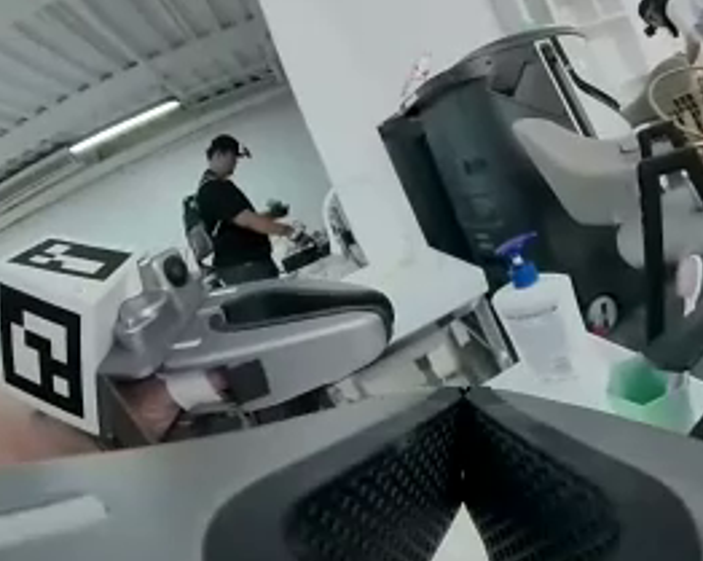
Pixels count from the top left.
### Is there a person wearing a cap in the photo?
Yes, a person in the background is wearing a dark cap.

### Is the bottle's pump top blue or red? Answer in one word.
Blue

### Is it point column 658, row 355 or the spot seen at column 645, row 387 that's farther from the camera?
the spot seen at column 645, row 387

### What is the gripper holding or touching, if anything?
The gripper does not appear to be holding anything.

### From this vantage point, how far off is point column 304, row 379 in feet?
0.6ft

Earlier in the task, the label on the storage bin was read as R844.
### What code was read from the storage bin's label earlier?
The code R844

